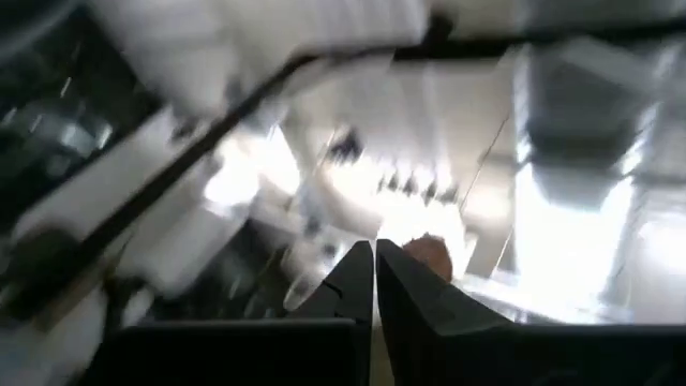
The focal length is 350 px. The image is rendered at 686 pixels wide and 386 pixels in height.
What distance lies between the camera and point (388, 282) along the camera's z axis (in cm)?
8.5

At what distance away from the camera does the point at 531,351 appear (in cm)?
3.6

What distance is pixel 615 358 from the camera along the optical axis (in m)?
0.036

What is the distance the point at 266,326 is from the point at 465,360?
0.028m

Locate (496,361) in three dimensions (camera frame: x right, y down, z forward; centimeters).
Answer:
(1.7, 1.9, 3.9)

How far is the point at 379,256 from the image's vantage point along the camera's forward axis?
92 millimetres

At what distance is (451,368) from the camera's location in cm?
5.1

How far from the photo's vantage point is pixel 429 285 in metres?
0.073

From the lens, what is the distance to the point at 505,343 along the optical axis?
38 mm

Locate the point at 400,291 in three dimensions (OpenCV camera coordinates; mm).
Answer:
(12, 20, 75)

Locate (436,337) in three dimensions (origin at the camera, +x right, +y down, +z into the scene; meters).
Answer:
(0.015, 0.023, 0.056)

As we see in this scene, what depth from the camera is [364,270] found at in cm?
8.2

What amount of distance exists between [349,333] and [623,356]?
0.095 feet

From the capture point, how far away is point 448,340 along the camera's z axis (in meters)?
0.053
